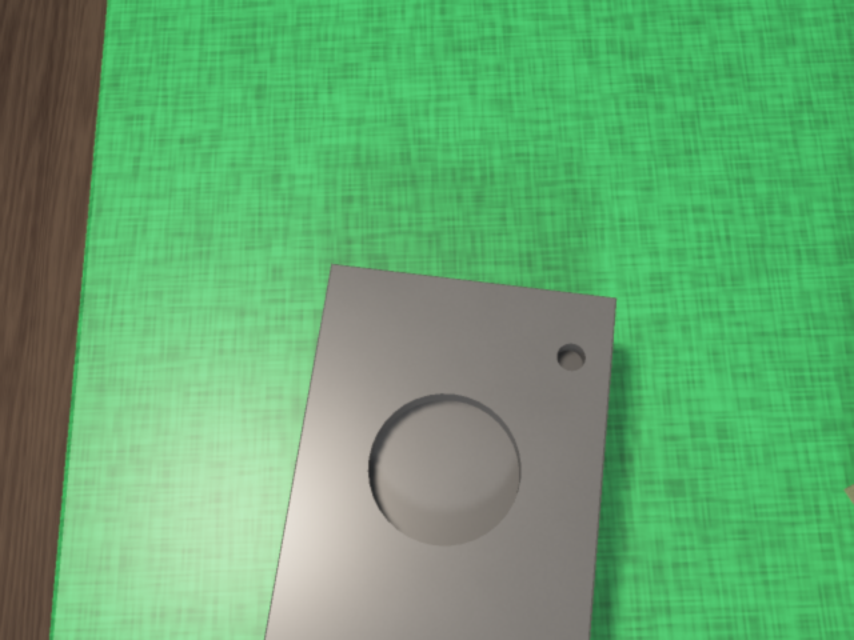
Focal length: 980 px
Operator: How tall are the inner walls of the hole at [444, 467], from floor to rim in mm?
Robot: 7mm.
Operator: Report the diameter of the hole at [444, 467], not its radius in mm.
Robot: 39mm.
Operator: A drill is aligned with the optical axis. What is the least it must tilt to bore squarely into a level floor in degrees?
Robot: 19°.
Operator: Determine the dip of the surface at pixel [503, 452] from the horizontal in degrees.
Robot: 0°.
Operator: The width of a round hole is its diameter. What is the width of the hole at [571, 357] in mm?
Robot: 8mm.
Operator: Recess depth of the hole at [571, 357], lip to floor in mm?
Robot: 6mm.
